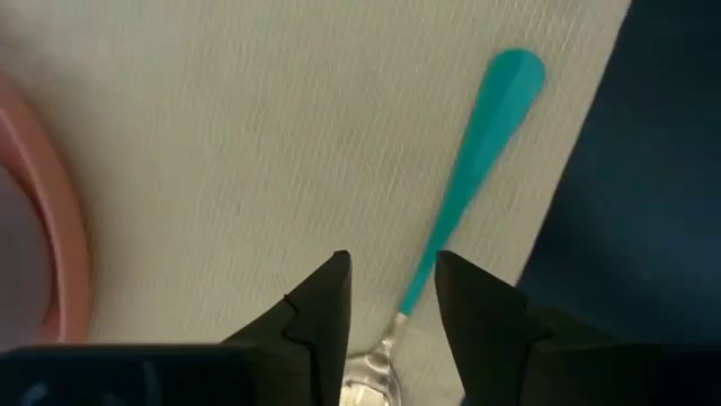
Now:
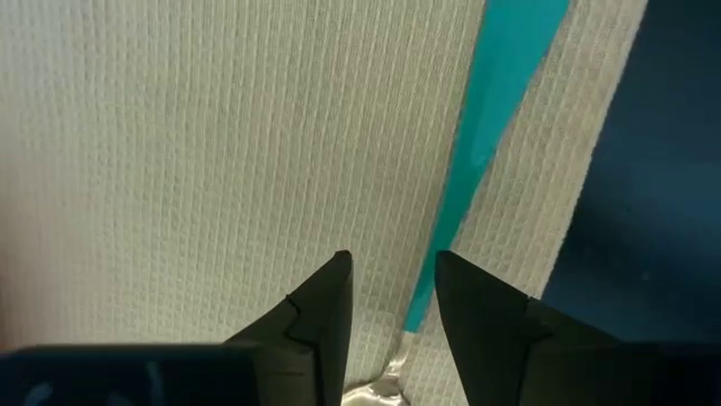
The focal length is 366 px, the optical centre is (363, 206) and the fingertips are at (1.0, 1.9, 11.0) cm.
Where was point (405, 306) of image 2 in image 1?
[400, 292]
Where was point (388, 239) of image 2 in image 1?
[390, 236]
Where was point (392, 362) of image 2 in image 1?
[385, 341]
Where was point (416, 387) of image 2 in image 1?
[403, 363]
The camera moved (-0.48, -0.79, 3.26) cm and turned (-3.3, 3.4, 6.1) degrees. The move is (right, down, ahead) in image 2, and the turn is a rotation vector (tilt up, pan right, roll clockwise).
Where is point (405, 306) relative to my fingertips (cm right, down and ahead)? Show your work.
Match in image 1: (400, 292)
Lens distortion: small
Corrected for the turn = (400, 292) rotated by (3.3, -3.4, -6.1) degrees = (386, 267)
Disparity in y = 267 - 306 = -39 px
Pixels from centre = 267 - 206 = 61 px
Depth = (focal length * move down - pixels from centre * move ahead) / disparity = (366 * (-0.79) - 61 * 3.26) / (-39) = (-289.14 - 198.86) / (-39) = -488 / (-39) = 12.5 cm
Right of the camera = (x - centre x) * depth / focal length = (405 - 363) * 12.5 / 366 = 1.4 cm
Down from the camera = (y - centre y) * depth / focal length = (306 - 206) * 12.5 / 366 = 3.4 cm
From the fingertips = (right, down, depth) - fingertips = (1.4, 3.4, 12.5) - (1.0, 1.9, 11.0) = (0.4, 1.5, 1.5) cm
Between the fingers? no
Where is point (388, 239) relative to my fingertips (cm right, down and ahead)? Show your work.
Match in image 1: (390, 236)
Lens distortion: small
Corrected for the turn = (390, 236) rotated by (3.3, -3.4, -6.1) degrees = (370, 213)
Disparity in y = 213 - 239 = -26 px
Pixels from centre = 213 - 206 = 7 px
Depth = (focal length * move down - pixels from centre * move ahead) / disparity = (366 * (-0.79) - 7 * 3.26) / (-26) = (-289.14 - 22.82) / (-26) = -311.96 / (-26) = 12.0 cm
Right of the camera = (x - centre x) * depth / focal length = (388 - 363) * 12.0 / 366 = 0.8 cm
Down from the camera = (y - centre y) * depth / focal length = (239 - 206) * 12.0 / 366 = 1.1 cm
From the fingertips = (right, down, depth) - fingertips = (0.8, 1.1, 12.0) - (1.0, 1.9, 11.0) = (-0.2, -0.8, 1.0) cm
Between the fingers? maybe
